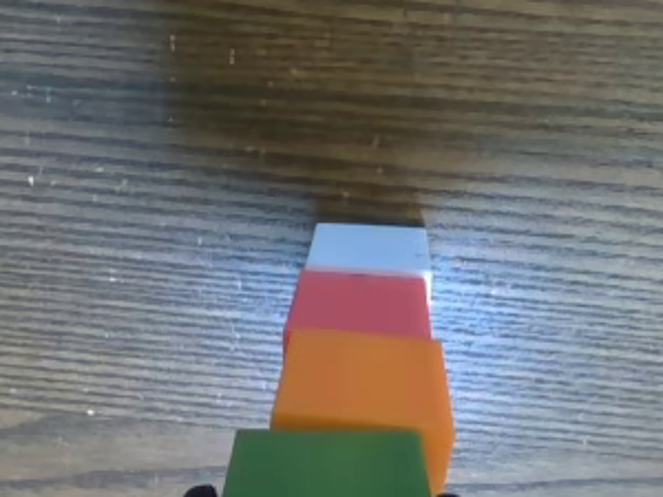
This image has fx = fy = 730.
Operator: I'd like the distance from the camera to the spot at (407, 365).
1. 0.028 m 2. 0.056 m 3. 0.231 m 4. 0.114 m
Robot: 4
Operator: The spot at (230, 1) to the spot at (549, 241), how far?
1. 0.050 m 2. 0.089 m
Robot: 2
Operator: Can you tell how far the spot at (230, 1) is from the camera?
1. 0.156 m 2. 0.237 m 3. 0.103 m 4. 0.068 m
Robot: 1
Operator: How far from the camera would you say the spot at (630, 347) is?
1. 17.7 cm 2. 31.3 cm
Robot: 1
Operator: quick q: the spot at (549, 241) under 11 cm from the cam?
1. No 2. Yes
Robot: 1
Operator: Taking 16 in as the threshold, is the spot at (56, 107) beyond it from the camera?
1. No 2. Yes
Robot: 1
